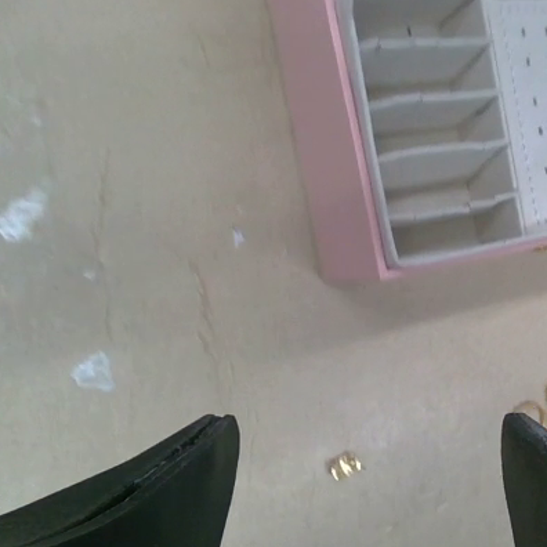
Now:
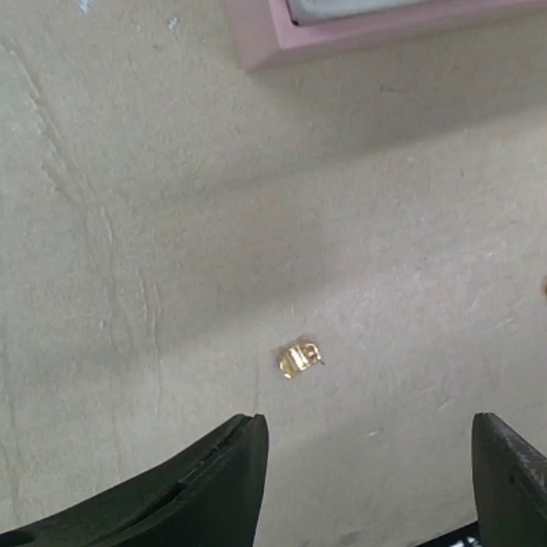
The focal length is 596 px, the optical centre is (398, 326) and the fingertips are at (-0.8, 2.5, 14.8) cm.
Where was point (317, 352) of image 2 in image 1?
[357, 462]
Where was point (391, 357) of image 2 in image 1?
[405, 467]
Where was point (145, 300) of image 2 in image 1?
[247, 422]
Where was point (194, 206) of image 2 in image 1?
[285, 361]
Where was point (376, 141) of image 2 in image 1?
[399, 322]
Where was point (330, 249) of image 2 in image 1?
[368, 390]
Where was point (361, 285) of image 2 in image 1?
[386, 415]
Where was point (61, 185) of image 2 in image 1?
[206, 346]
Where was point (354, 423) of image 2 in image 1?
[377, 519]
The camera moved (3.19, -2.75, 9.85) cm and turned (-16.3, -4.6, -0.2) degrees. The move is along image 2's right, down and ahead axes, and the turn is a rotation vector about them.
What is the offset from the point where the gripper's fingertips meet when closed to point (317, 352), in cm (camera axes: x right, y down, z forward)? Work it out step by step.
Same point in image 1: (357, 462)
Lens distortion: small
With the camera's turn undone = (357, 462) rotated by (16.3, 4.6, 0.2) degrees = (405, 290)
Disparity in x = 405 - 317 = 88 px
Pixels from centre = 405 - 398 = 7 px
Depth = (focal length * move right - pixels from centre * move ahead) / disparity = (596 * 3.19 - 7 * 9.85) / 88 = (1901.24 - 68.95) / 88 = 1832.29 / 88 = 20.8 cm
Right of the camera = (x - centre x) * depth / focal length = (317 - 398) * 20.8 / 596 = -2.8 cm
Down from the camera = (y - centre y) * depth / focal length = (352 - 326) * 20.8 / 596 = 0.9 cm
From the fingertips = (right, down, depth) - fingertips = (-2.8, 0.9, 20.8) - (-0.8, 2.5, 14.8) = (-2.0, -1.6, 6.0) cm
Between the fingers? no
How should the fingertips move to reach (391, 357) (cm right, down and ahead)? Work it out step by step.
Same point in image 1: (405, 467)
Lens distortion: small
With the camera's turn undone = (405, 467) rotated by (16.3, 4.6, 0.2) degrees = (452, 295)
Disparity in y = 295 - 357 = -62 px
Pixels from centre = 295 - 326 = -31 px
Depth = (focal length * move down - pixels from centre * move ahead) / disparity = (596 * (-2.75) - (-31) * 9.85) / (-62) = (-1639 - (-305.35)) / (-62) = -1333.65 / (-62) = 21.5 cm
Right of the camera = (x - centre x) * depth / focal length = (391 - 398) * 21.5 / 596 = -0.3 cm
Down from the camera = (y - centre y) * depth / focal length = (357 - 326) * 21.5 / 596 = 1.1 cm
From the fingertips = (right, down, depth) - fingertips = (-0.3, 1.1, 21.5) - (-0.8, 2.5, 14.8) = (0.5, -1.4, 6.7) cm
Between the fingers? no
